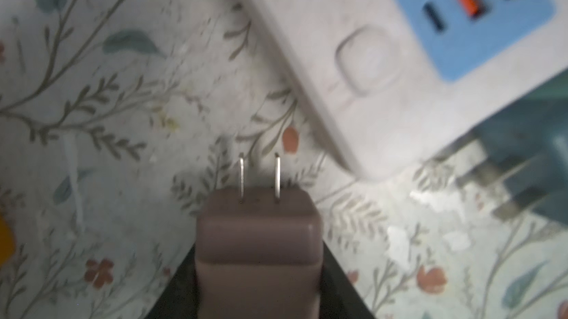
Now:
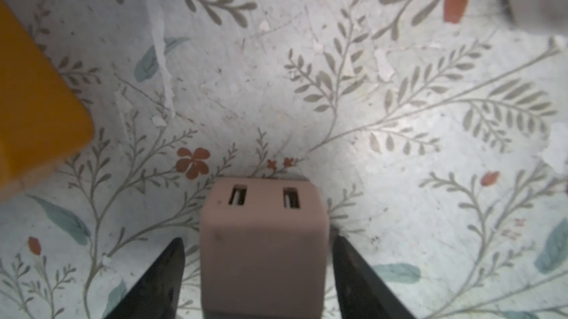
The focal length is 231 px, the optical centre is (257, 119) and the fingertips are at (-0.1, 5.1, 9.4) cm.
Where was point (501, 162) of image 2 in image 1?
[357, 262]
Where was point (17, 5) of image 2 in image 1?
out of view
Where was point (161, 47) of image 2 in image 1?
[75, 177]
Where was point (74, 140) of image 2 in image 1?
out of view
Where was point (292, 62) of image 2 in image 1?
[176, 185]
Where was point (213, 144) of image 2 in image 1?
[116, 255]
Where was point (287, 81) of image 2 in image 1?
[174, 200]
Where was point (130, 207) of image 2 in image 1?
[42, 317]
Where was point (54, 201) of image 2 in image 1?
out of view
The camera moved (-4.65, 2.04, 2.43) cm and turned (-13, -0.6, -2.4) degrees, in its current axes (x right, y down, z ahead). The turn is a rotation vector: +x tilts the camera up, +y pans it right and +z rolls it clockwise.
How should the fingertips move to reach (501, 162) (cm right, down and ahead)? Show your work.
Match in image 1: (357, 262)
Lens distortion: small
Corrected for the turn = (357, 262) rotated by (13, 0.6, 2.4) degrees = (345, 201)
Parallax in x = 345 - 501 = -156 px
Pixels from centre = 345 - 257 = 88 px
Depth = (focal length * move right - pixels from centre * move ahead) / parallax = (231 * (-4.65) - 88 * 2.43) / (-156) = (-1074.15 - 213.84) / (-156) = -1287.99 / (-156) = 8.3 cm
Right of the camera = (x - centre x) * depth / focal length = (501 - 257) * 8.3 / 231 = 8.8 cm
Down from the camera = (y - centre y) * depth / focal length = (162 - 119) * 8.3 / 231 = 1.5 cm
Offset = (right, down, depth) - fingertips = (8.8, 1.5, 8.3) - (-0.1, 5.1, 9.4) = (8.9, -3.6, -1.1) cm
Between the fingers? no
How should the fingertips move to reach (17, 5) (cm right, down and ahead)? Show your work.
Match in image 1: out of view, so can't triangulate
Depth: about 8.1 cm
Right of the camera: about -8.4 cm
Down from the camera: about -3.7 cm
Offset = (right, down, depth) - fingertips = (-8.4, -3.7, 8.1) - (-0.1, 5.1, 9.4) = (-8.3, -8.8, -1.3) cm
Between the fingers? no
